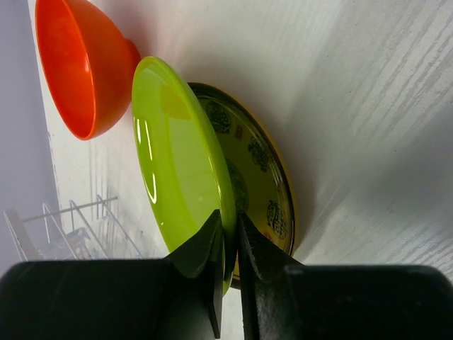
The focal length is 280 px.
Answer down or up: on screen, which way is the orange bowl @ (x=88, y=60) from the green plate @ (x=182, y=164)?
up
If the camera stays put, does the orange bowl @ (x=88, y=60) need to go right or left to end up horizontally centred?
right
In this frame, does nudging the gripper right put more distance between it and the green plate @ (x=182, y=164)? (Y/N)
Y
